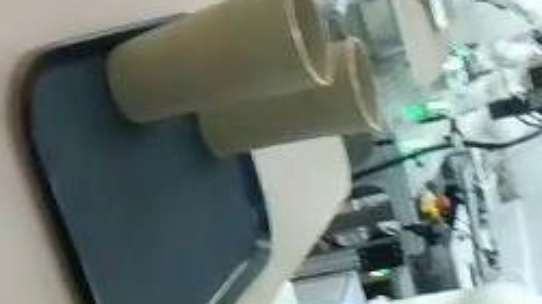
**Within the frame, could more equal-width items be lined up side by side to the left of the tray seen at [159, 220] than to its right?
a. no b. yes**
a

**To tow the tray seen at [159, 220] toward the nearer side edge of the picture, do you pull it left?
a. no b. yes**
b

